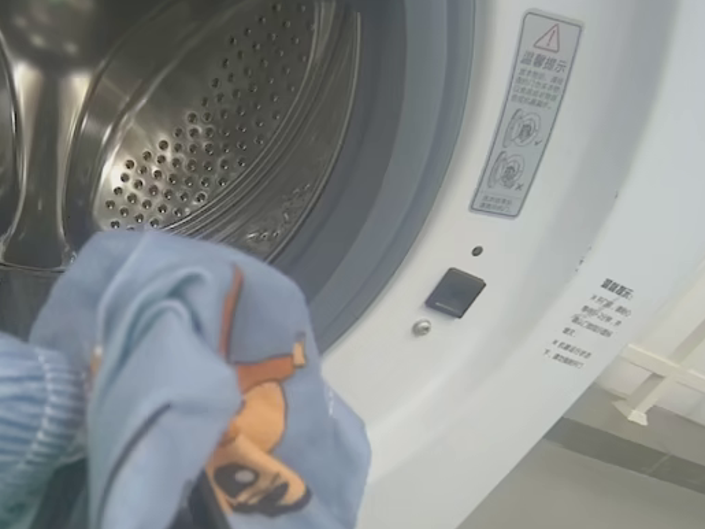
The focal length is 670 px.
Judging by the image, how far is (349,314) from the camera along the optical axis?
335mm

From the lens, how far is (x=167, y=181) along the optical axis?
2.163ft

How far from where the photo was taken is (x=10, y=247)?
0.609m

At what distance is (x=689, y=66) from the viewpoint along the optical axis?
0.274m

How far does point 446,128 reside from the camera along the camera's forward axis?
274 mm

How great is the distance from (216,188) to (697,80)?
18.56 inches

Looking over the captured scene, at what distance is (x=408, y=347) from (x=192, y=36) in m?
0.383

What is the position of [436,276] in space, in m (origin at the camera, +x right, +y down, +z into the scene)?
(0.037, 0.006, 0.342)

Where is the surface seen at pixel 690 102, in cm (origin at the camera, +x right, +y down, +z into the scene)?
(11.2, -5.4, 27.8)

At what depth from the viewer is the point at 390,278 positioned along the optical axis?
334mm

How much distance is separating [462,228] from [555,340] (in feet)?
0.244

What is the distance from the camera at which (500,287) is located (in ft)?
1.151

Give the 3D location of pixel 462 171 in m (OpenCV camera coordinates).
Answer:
(0.042, -0.037, 0.306)

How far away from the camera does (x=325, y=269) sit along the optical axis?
334mm

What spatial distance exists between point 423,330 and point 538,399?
2.78 inches

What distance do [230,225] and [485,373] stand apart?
374 millimetres

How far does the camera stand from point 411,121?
0.274 m
